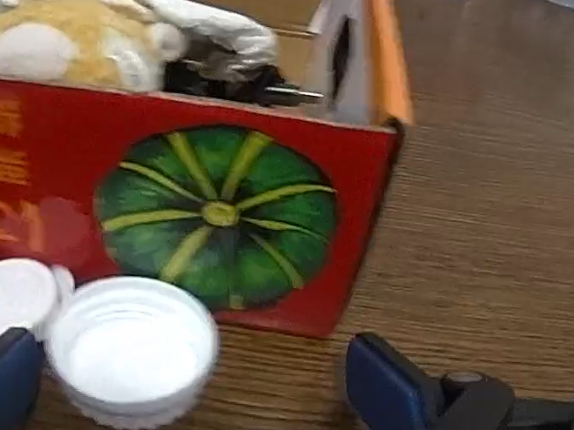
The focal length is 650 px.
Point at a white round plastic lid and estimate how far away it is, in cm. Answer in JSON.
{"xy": [132, 341], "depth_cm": 14.0}
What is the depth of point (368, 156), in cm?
13.9
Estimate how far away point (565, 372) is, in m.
0.17
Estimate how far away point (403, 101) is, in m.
0.15
